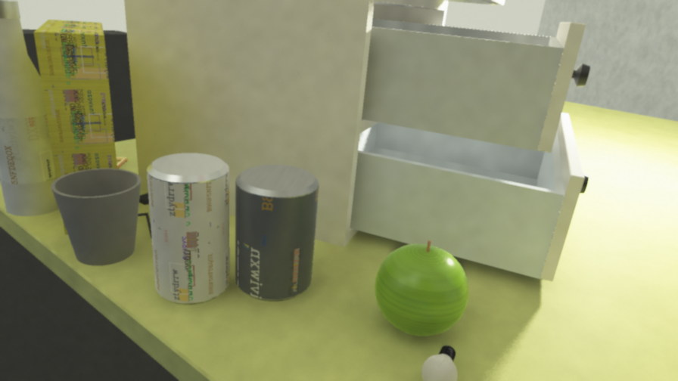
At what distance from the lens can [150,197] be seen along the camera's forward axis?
1.240 ft

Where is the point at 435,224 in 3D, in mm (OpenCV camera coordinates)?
(105, 37, 499)

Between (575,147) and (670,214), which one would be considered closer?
(575,147)

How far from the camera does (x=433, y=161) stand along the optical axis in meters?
0.81

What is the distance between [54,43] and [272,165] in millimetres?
232

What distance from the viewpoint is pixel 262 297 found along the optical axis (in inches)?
16.37

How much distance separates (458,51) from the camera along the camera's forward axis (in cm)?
43.4

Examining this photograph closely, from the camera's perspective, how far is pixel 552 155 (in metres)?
0.59

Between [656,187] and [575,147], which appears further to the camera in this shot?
[656,187]

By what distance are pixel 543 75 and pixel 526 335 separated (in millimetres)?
232

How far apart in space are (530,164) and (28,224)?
71.1cm

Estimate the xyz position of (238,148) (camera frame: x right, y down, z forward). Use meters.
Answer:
(-0.118, -0.049, 0.541)

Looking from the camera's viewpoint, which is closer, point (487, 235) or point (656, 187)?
point (487, 235)

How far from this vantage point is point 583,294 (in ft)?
1.57

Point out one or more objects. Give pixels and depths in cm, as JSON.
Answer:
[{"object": "cup", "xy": [99, 217], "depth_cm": 42.4}, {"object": "can", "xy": [275, 230], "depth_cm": 39.0}, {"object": "bulb", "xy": [440, 366], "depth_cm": 32.9}, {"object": "box", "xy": [76, 95], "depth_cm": 45.4}]

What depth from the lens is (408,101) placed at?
1.535 ft

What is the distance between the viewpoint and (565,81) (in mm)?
405

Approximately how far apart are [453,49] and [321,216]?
0.23 meters
